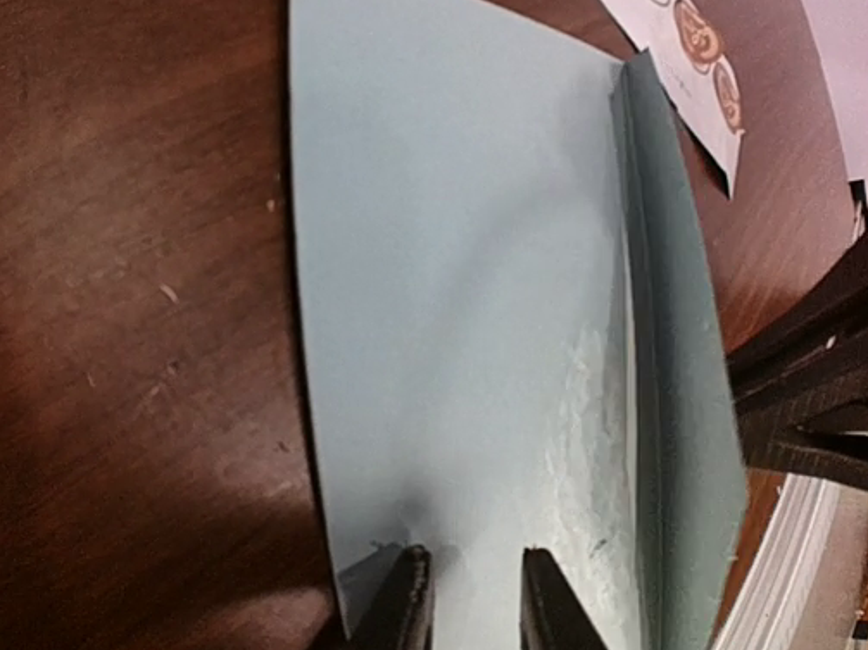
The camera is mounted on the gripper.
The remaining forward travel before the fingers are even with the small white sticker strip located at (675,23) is 15.7 centimeters.
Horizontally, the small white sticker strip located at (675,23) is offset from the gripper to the right.
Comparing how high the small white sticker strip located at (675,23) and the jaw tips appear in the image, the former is higher.
